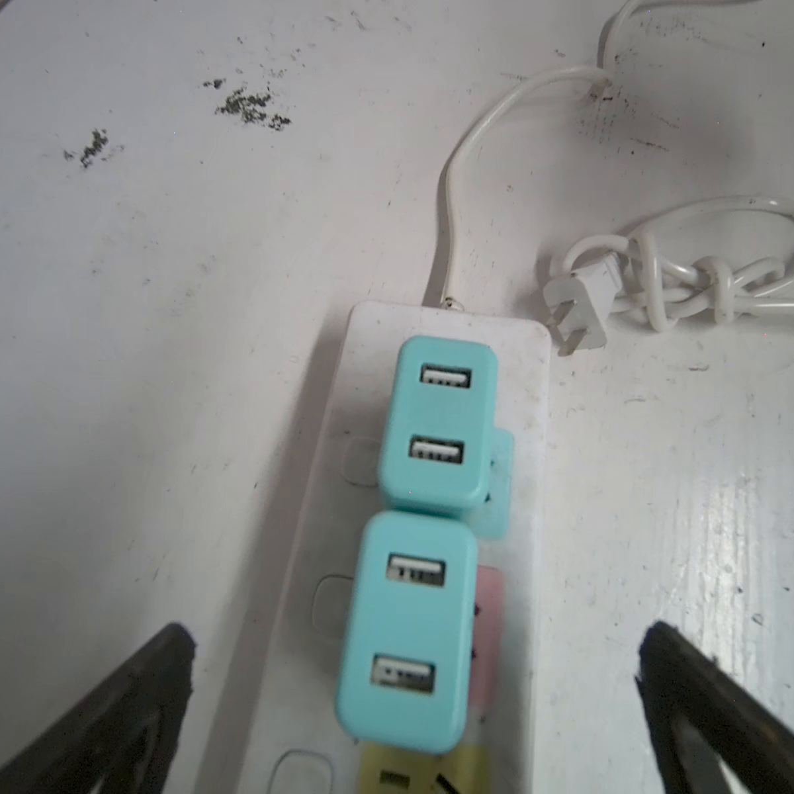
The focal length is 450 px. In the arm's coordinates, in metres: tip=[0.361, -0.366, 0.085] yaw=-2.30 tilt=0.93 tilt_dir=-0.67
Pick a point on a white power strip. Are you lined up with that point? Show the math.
White power strip: at (300, 753)
Where the gripper would land if it went straight down: (411, 645)
Error right in the picture ~ -0.032 m
Error up in the picture ~ -0.026 m
Picture right, in the arm's axes = (cos(yaw), sin(yaw)) = (cos(-2.30), sin(-2.30)) = (-0.666, -0.746)
Picture up, in the arm's axes = (-sin(yaw), cos(yaw)) = (0.746, -0.666)
Move = error right * picture right + error up * picture up = -0.032 * (-0.666, -0.746) + (-0.026) * (0.746, -0.666) = (0.002, 0.041) m
New position = tip + move = (0.361, -0.366) + (0.002, 0.041) = (0.363, -0.325) m
Length of the move = sqrt(0.002**2 + 0.041**2) = 0.041 m
Lined up (within 0.02 m)? 0.041 >= 0.02, so no
